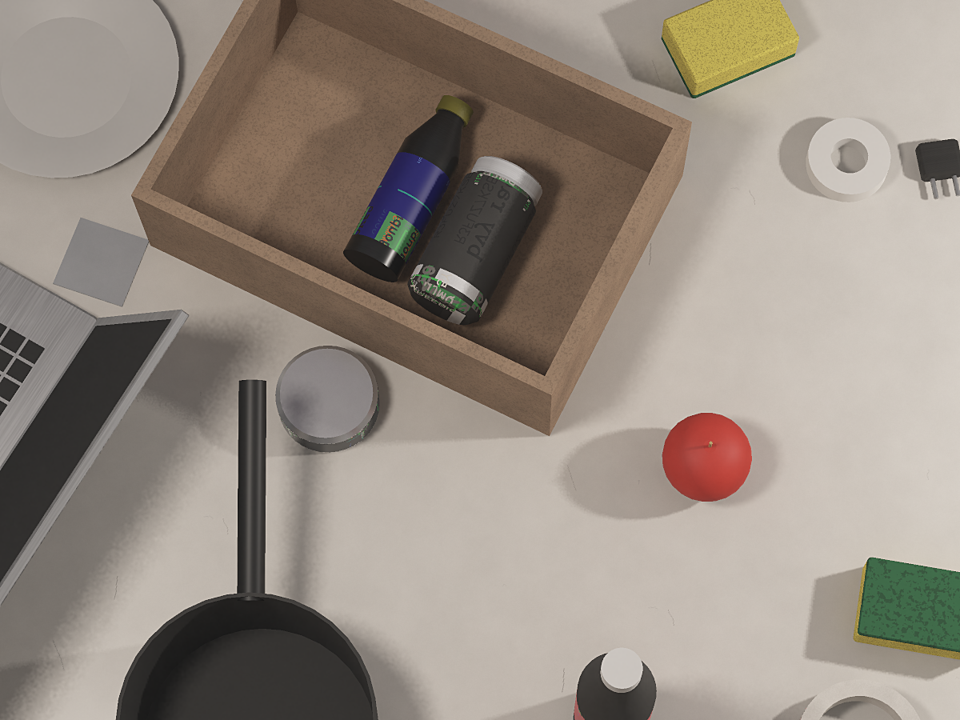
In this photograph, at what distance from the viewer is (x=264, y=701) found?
6.910 ft

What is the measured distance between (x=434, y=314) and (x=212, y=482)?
0.767 feet

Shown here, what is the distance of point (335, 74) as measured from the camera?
227.1cm

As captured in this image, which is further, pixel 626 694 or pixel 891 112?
pixel 891 112

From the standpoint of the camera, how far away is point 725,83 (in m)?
2.262

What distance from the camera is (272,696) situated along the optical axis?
6.914ft

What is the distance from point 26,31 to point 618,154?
0.531 m

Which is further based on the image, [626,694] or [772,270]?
[772,270]

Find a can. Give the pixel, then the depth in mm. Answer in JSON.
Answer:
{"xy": [327, 398], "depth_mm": 2149}

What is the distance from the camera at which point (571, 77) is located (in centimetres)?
214.1

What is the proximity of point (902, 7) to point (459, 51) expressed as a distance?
1.317ft

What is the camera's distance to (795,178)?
2240 mm

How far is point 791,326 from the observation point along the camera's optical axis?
2201 mm

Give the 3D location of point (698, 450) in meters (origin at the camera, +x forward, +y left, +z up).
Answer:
(2.100, -0.176, -0.073)

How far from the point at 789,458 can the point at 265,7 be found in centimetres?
57.8

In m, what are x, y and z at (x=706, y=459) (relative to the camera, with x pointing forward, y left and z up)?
(2.098, -0.183, -0.080)

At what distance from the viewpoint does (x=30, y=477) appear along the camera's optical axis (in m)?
2.057
